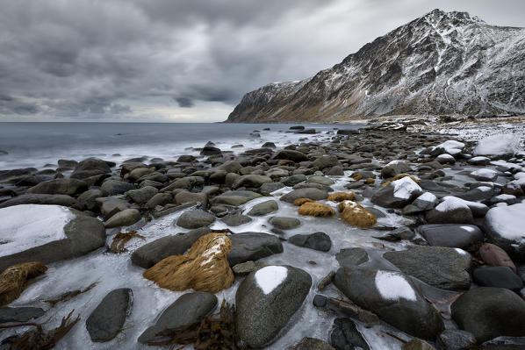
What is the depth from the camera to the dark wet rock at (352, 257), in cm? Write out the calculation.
Edge pixels: (335, 257), (368, 256)
Physical span across the line of sight ≈ 39.7 cm
Span in pixels = √((368 - 335)² + (257 - 256)²) = 33 px
Focal length ≈ 220 px
Depth = focal length · physical span / span in pixels = 220 · 39.7 / 33 = 264.7 cm
